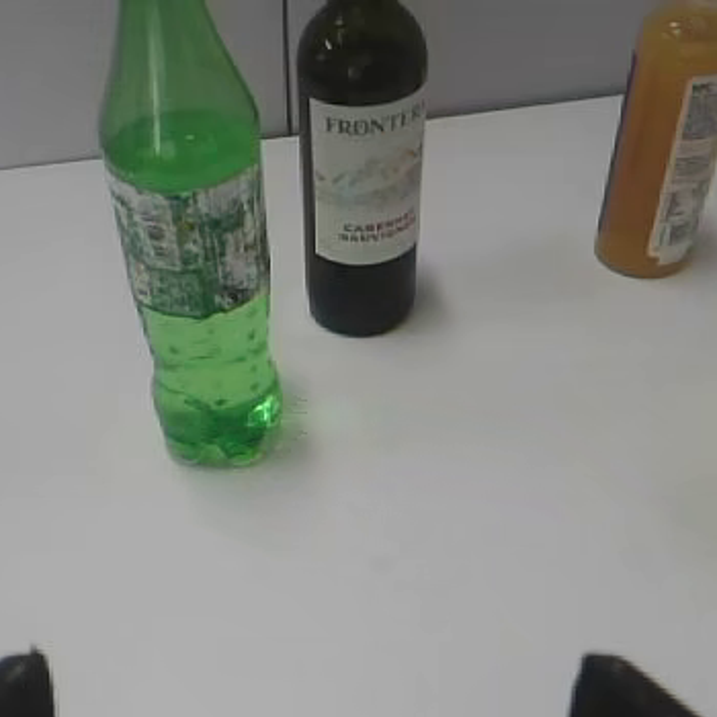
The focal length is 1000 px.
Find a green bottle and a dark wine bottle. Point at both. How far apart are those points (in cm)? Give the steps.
Green bottle: at (181, 121), depth ≈ 36.6 cm
Dark wine bottle: at (361, 56), depth ≈ 43.8 cm
Difference across the image ≈ 8.8 cm
Depth difference = 43.8 - 36.6 = 7.2 cm
Distance = √(difference across the image² + depth difference²) = √(8.8² + 7.2²) = 11.4 cm
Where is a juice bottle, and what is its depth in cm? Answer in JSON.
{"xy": [695, 41], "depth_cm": 49.8}
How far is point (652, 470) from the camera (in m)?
0.489
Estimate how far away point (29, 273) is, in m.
0.618
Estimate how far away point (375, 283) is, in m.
0.533
